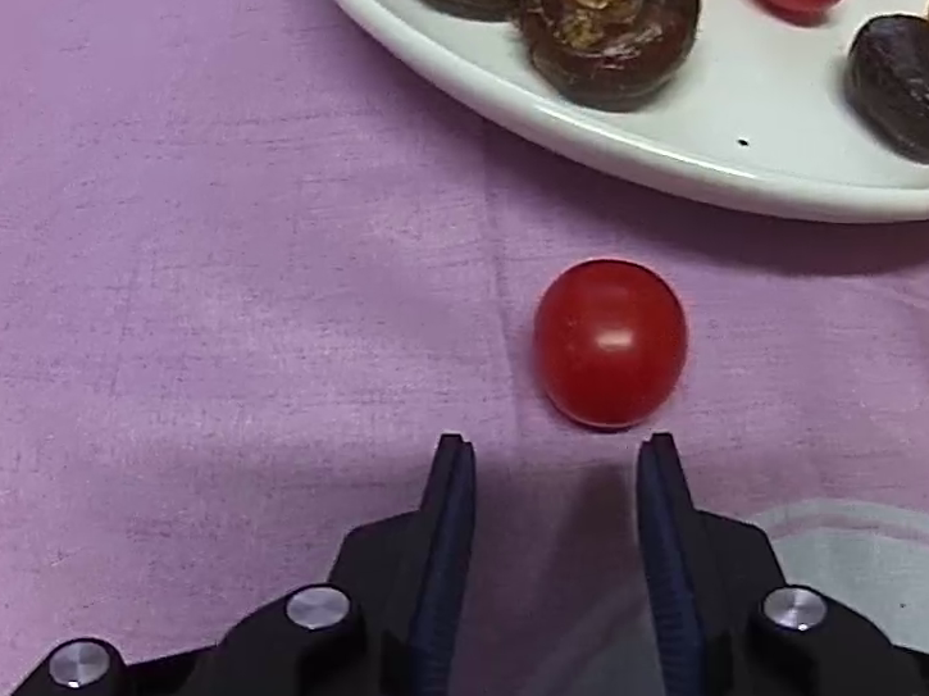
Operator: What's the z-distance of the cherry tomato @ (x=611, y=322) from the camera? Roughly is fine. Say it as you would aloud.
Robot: One hundred thirty-five millimetres.
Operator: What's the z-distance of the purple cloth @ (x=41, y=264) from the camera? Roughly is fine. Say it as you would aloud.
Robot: One hundred forty-eight millimetres.
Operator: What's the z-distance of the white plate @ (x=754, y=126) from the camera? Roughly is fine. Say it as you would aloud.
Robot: One hundred eighty-five millimetres.
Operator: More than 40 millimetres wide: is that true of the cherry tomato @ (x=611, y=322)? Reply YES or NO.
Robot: NO.
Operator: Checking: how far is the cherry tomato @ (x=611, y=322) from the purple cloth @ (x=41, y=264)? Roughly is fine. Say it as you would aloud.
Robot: One hundred twenty-four millimetres.
